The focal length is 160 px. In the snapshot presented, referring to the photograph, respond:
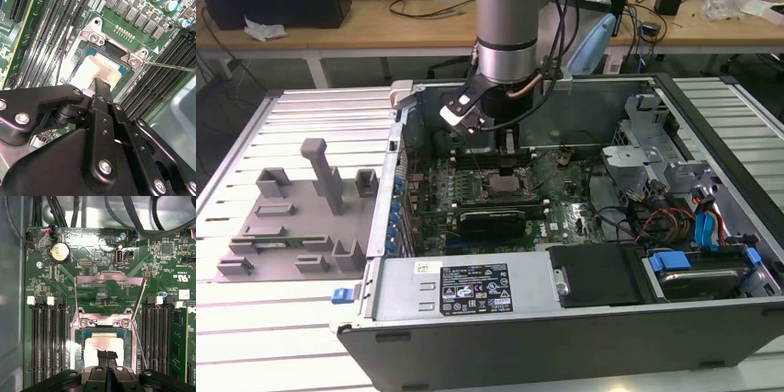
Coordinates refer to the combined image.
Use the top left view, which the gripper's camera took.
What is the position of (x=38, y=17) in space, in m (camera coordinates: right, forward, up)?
(-0.054, 0.143, 0.073)

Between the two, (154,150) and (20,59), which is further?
(20,59)

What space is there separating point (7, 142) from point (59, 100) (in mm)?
39

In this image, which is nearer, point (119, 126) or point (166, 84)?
point (119, 126)

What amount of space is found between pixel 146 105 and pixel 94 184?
15.3 centimetres

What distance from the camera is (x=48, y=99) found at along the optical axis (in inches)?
3.47

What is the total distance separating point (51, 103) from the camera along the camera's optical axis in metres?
0.090

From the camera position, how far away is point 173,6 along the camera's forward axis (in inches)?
5.51

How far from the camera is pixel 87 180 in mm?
60

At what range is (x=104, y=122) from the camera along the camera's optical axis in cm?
9.4

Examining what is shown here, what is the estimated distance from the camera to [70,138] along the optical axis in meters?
0.077

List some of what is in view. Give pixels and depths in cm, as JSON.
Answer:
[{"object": "cpu", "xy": [99, 68], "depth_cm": 16.6}, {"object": "thin retention lever", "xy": [174, 68], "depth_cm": 17.2}]

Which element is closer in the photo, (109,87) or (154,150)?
(154,150)

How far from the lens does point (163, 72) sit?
177 millimetres

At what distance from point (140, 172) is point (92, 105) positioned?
0.050m

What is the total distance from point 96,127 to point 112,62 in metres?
0.100

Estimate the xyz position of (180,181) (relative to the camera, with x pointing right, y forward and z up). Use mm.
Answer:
(44, 88, -44)

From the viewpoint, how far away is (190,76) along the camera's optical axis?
18.2 cm
